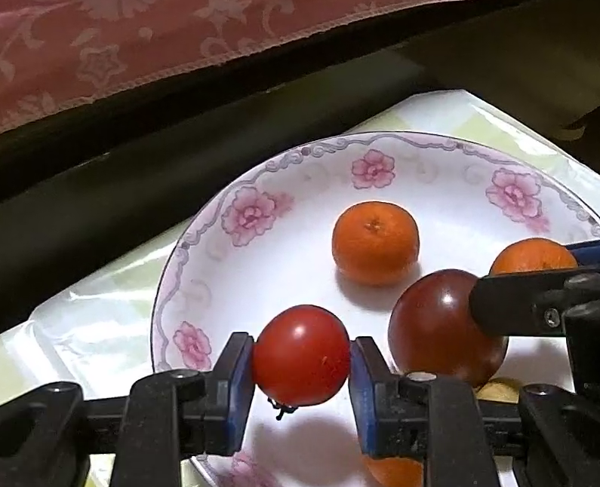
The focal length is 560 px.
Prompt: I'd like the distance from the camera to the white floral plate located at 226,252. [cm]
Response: Maybe 21.8 cm.

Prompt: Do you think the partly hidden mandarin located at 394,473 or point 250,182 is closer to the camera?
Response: Closer: the partly hidden mandarin located at 394,473

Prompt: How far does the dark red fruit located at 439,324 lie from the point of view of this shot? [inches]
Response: I'd estimate 6.7 in.

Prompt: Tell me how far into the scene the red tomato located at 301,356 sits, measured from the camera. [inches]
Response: Close to 5.6 in.

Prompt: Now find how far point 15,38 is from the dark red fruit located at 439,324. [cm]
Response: My estimate is 18.0 cm.

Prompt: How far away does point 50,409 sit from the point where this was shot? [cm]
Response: 8.8 cm from the camera.

